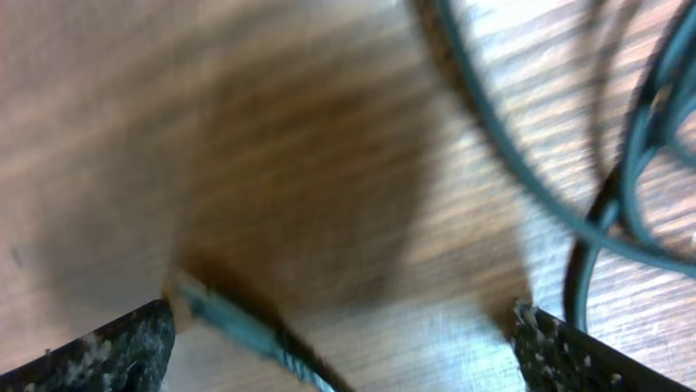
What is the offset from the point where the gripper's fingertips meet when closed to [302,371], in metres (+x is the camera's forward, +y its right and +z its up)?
(0.004, -0.012, -0.016)

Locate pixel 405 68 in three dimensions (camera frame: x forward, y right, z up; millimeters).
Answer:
(71, 11, 26)

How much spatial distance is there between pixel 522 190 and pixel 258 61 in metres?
0.064

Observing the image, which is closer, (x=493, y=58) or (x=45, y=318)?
(x=493, y=58)

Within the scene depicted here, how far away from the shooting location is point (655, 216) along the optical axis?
8.2cm

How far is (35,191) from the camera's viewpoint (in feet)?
0.266

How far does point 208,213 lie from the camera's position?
0.271 ft

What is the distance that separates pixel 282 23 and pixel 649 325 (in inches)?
4.62

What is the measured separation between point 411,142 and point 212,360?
8.1cm

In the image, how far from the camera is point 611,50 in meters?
0.069

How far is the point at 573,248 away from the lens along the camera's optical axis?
0.279 feet

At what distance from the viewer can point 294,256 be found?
87 millimetres

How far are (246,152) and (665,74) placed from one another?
0.088 meters

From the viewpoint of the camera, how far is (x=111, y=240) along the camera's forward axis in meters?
0.085

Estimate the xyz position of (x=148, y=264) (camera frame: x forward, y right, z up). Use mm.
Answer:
(88, -50, -17)

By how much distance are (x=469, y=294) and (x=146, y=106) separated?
3.43 inches

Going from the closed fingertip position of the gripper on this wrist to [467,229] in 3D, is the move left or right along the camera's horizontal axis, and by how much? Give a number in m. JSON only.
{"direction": "right", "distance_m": 0.029}

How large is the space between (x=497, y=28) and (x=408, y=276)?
0.058 metres

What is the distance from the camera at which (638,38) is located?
0.225 feet

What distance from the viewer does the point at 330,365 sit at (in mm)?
99

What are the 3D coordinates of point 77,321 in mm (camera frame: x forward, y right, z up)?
(94, -73, -34)

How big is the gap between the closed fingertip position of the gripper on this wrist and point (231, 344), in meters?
0.032

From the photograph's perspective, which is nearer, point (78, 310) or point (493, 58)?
point (493, 58)

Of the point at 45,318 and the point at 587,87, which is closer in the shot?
the point at 587,87
